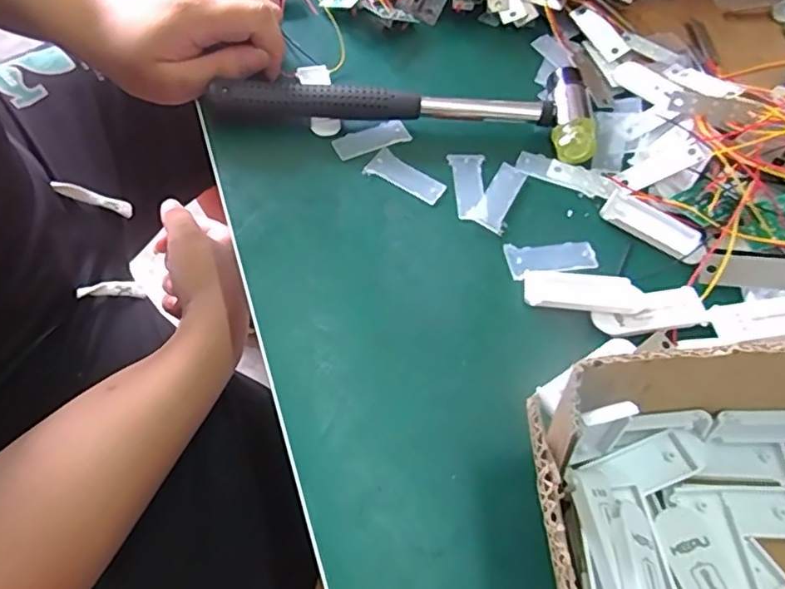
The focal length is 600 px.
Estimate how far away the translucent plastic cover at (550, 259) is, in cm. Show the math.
Edge pixels: (507, 263), (594, 250)
True size ≈ 4.8 cm
Size in pixels = sqrt((594 - 507)^2 + (263 - 250)^2) = 88 px
Depth = focal length * true size / size in pixels = 600 * 4.8 / 88 = 32.7 cm
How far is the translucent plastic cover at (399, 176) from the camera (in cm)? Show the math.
Edge pixels: (371, 159), (443, 194)
True size ≈ 4.8 cm
Size in pixels = sqrt((443 - 371)^2 + (194 - 159)^2) = 80 px
Depth = focal length * true size / size in pixels = 600 * 4.8 / 80 = 36.0 cm
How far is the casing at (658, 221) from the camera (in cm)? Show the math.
Edge pixels: (606, 200), (704, 252)
True size ≈ 6.3 cm
Size in pixels = sqrt((704 - 606)^2 + (252 - 200)^2) = 111 px
Depth = focal length * true size / size in pixels = 600 * 6.3 / 111 = 34.1 cm
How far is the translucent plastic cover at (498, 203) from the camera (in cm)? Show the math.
Edge pixels: (514, 166), (486, 228)
True size ≈ 4.0 cm
Size in pixels = sqrt((514 - 486)^2 + (228 - 166)^2) = 68 px
Depth = focal length * true size / size in pixels = 600 * 4.0 / 68 = 35.3 cm
